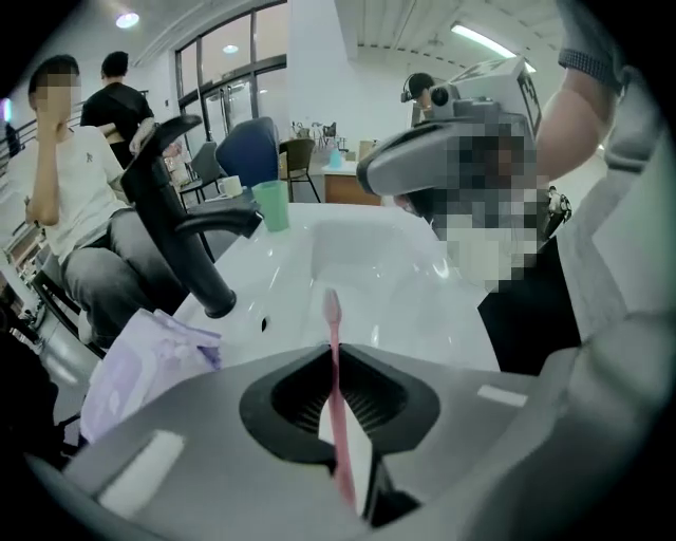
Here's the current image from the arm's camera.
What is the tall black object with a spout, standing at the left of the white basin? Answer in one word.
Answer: Faucet
Taking 800 millimetres as the threshold, is the white sink at (358, 264) beyond it from the camera? Write 1 for yes and 0 for no.
Answer: 0
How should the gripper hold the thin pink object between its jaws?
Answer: Grip it gently but firmly by its handle, keeping the head end clear so it stays clean and doesn't slip.
Where along the depth axis is the cup at (271, 205), counting from the camera? Answer in millimeters. Number only.
Answer: 296
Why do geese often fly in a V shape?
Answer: Flying in a V lets each bird save energy by using the rising air from the wings of the bird ahead.
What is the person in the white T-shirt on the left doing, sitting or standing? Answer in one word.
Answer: Sitting
